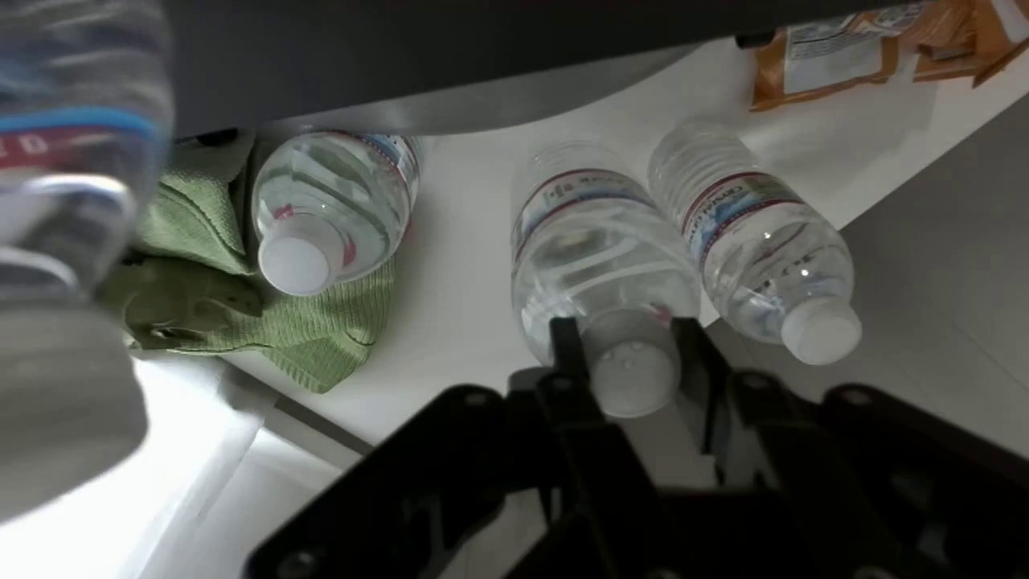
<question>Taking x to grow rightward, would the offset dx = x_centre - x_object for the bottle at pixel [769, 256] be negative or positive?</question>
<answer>negative</answer>
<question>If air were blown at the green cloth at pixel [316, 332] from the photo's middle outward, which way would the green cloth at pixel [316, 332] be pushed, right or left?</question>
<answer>left</answer>
